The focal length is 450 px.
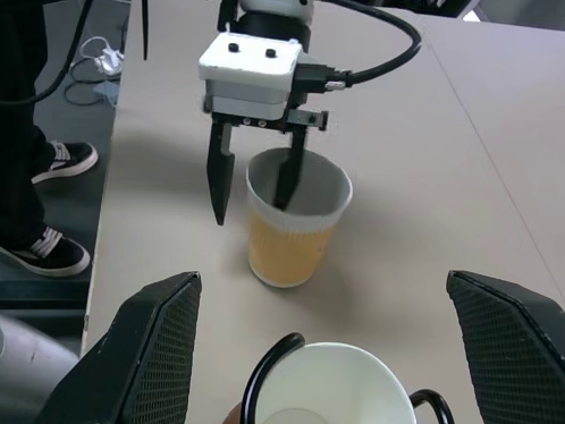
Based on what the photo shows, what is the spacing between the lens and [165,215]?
1.213ft

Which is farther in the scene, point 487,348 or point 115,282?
point 115,282

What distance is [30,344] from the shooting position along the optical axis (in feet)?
1.38

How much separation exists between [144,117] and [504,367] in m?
0.41

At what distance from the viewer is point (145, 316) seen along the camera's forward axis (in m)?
0.07

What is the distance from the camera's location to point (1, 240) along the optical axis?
1023mm

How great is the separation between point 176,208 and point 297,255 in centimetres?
12.4

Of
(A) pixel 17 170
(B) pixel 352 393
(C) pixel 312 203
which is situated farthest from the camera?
(A) pixel 17 170

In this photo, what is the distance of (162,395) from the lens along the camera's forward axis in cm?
7.2

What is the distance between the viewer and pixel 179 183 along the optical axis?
1.289 ft

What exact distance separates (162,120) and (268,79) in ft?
0.78

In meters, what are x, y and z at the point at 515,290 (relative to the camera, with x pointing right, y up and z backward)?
(0.044, -0.015, -0.083)

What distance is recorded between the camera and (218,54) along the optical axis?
9.25 inches

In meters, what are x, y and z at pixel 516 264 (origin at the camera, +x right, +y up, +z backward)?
(0.214, -0.048, -0.407)

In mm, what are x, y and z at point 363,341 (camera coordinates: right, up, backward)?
(61, -97, -331)

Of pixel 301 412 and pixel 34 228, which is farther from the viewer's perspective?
pixel 34 228

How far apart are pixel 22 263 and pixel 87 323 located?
932mm

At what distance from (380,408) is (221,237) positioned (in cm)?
19.3

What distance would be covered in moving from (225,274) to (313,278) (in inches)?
2.77

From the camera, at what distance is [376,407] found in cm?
22.4

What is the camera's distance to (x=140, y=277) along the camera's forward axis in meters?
0.33

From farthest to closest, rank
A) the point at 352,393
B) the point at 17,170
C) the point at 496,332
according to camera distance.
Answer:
1. the point at 17,170
2. the point at 352,393
3. the point at 496,332
